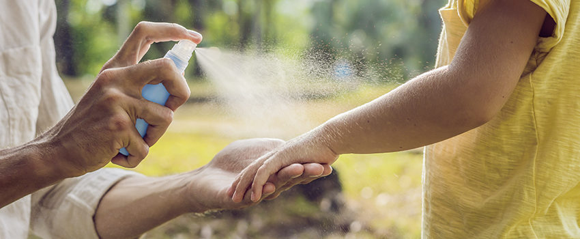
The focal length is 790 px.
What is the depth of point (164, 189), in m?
0.969
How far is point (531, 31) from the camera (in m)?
0.679
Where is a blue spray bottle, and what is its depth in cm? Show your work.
Location: (158, 89)
Endpoints: (123, 154), (188, 41)
Span in the image = √((188 − 123)² + (154 − 41)²) = 130 px
Physical span ≈ 12.5 cm
Distance from the camera = focal length × physical span ÷ span in the image = 790 × 12.5 ÷ 130 = 76.0 cm
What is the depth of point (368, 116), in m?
0.727
